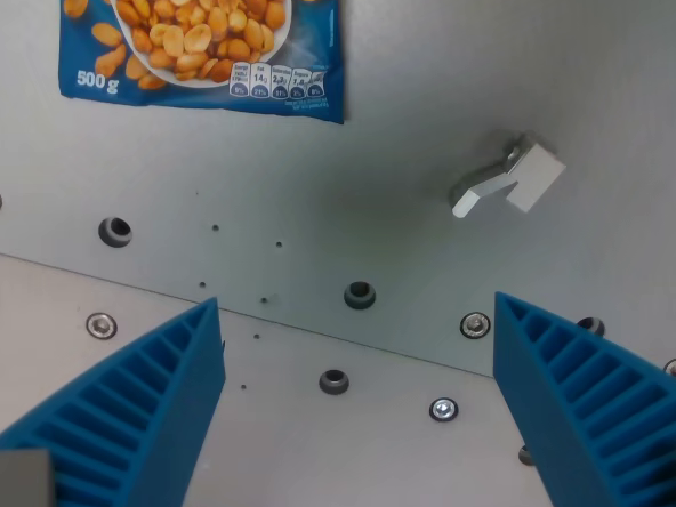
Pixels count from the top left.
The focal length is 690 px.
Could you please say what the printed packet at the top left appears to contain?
It appears to contain peanuts, judging by the picture of nuts on it.
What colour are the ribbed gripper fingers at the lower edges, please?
The ribbed gripper fingers are blue.
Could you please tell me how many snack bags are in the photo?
There is one snack bag in the photo.
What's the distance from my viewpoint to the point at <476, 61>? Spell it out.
Twenty-eight centimetres.
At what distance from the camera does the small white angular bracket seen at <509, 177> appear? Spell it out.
Twenty-nine centimetres.
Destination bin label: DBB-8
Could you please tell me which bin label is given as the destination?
The destination bin label is DBB-8.
